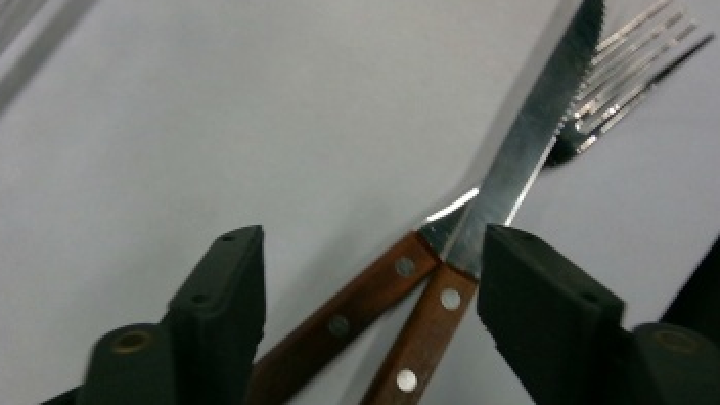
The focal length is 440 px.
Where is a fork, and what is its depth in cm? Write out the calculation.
Location: (637, 58)
Edge pixels: (593, 57), (636, 104)
Span in the image = √((636 − 593)² + (104 − 57)²) = 64 px
Actual span ≈ 2.2 cm
Distance from the camera = focal length × actual span / span in the image = 440 × 2.2 / 64 = 15.1 cm
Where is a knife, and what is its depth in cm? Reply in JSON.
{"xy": [438, 250], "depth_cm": 13.8}
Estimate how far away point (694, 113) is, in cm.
15.0
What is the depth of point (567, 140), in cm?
14.7
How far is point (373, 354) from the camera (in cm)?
14.0
